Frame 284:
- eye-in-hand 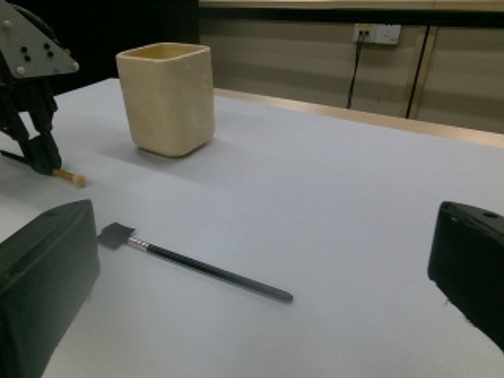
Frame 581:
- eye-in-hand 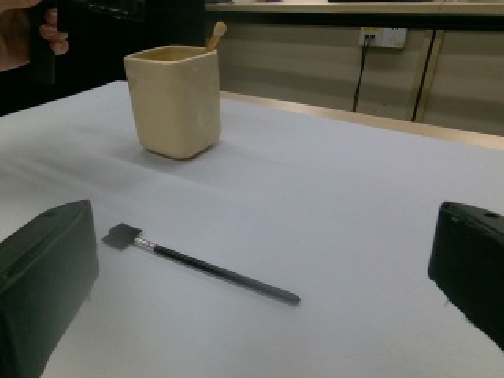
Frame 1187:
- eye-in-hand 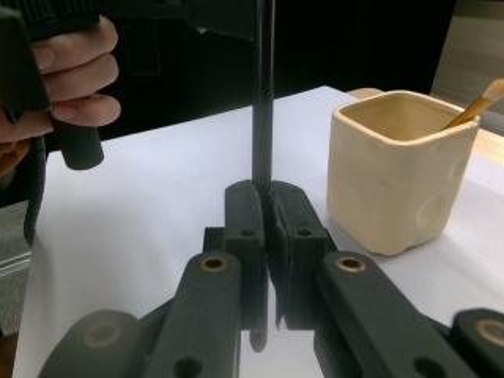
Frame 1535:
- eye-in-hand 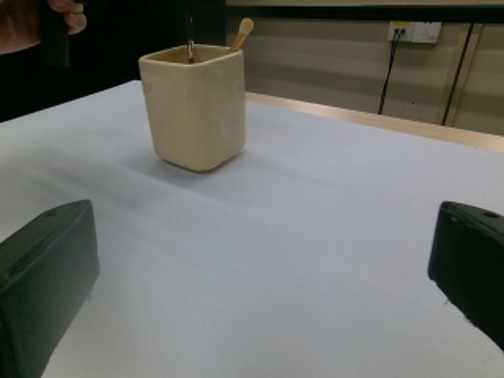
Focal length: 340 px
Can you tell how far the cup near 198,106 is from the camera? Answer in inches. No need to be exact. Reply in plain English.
The photo places the cup near 198,106 at a depth of 12 inches.
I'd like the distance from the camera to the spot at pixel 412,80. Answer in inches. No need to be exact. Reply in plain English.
The camera sees the spot at pixel 412,80 at a depth of 54 inches.
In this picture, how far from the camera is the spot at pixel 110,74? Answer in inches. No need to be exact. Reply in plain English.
The depth of the spot at pixel 110,74 is 39 inches.
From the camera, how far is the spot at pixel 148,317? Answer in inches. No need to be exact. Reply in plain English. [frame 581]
The spot at pixel 148,317 appears at a camera distance of 8 inches.
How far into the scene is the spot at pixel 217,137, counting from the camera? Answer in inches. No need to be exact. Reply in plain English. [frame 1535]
In camera coordinates, the spot at pixel 217,137 has a depth of 13 inches.
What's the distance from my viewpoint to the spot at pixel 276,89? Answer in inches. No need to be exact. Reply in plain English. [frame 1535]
The range from the camera to the spot at pixel 276,89 is 66 inches.
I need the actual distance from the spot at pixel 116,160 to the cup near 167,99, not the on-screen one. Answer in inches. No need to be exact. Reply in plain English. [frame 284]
The segment joining the spot at pixel 116,160 and the cup near 167,99 has a length of 4 inches.
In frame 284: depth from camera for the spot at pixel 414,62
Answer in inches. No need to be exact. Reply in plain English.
The estimated depth of the spot at pixel 414,62 from the camera is 53 inches.
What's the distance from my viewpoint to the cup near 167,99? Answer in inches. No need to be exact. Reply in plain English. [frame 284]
Measured from the camera, the cup near 167,99 is 14 inches away.
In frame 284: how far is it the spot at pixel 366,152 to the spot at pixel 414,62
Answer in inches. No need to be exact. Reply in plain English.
The segment joining the spot at pixel 366,152 and the spot at pixel 414,62 has a length of 46 inches.
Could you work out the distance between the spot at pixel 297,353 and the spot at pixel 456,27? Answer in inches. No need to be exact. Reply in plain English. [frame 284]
Measured in 3D, the distance from the spot at pixel 297,353 to the spot at pixel 456,27 is 42 inches.
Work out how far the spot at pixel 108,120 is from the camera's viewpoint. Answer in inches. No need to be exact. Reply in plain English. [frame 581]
In camera coordinates, the spot at pixel 108,120 has a depth of 20 inches.
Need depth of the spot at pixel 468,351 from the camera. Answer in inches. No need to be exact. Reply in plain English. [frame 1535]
The distance from the camera to the spot at pixel 468,351 is 7 inches.
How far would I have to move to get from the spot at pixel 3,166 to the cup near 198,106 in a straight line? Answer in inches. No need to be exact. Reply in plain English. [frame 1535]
The Euclidean distance from the spot at pixel 3,166 to the cup near 198,106 measures 10 inches.
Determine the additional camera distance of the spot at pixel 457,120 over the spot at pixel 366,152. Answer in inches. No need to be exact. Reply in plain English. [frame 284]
Behind the spot at pixel 366,152, at a greater camera distance, sits the spot at pixel 457,120, by 39 inches.
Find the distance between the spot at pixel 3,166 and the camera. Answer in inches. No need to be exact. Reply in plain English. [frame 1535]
In camera coordinates, the spot at pixel 3,166 has a depth of 15 inches.
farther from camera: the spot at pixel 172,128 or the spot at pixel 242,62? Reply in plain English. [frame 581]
Between the spot at pixel 172,128 and the spot at pixel 242,62, the more distant from the lens is the spot at pixel 242,62.
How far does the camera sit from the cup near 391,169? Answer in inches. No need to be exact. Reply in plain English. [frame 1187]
The camera is separated from the cup near 391,169 by 9 inches.
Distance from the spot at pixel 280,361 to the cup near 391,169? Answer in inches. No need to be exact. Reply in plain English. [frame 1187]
Straight-line distance, the cup near 391,169 to the spot at pixel 280,361: 6 inches.
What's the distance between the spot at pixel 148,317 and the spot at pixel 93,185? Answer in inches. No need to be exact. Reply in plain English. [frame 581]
The distance of the spot at pixel 148,317 from the spot at pixel 93,185 is about 7 inches.
